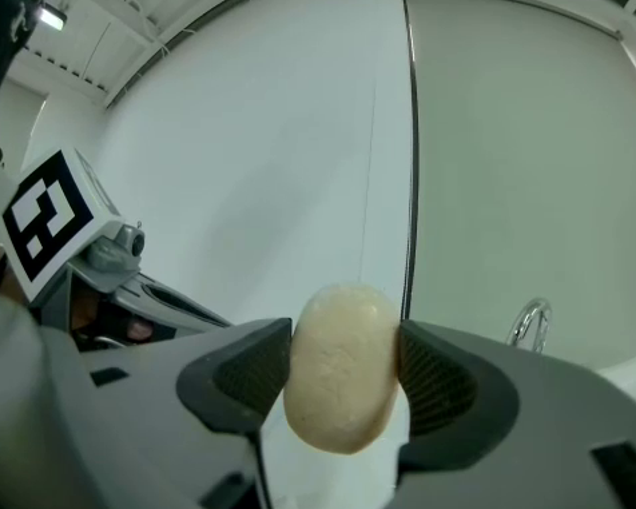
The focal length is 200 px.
Find the soap. Give the pixel, then the depth in centimeters. (344,366), 9.0 cm
What's the distance to pixel (422,227) from the camera position? About 51.4 cm.
